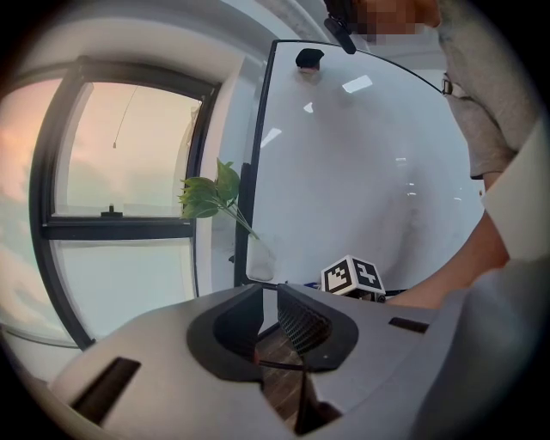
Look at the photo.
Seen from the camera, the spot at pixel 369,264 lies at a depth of 0.200 m.
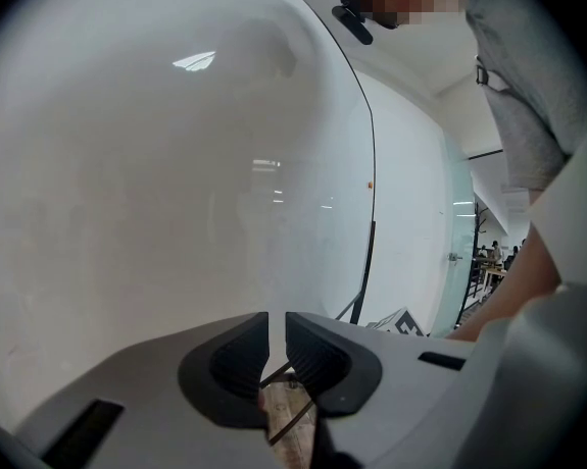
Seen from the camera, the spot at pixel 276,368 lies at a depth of 0.203 m.
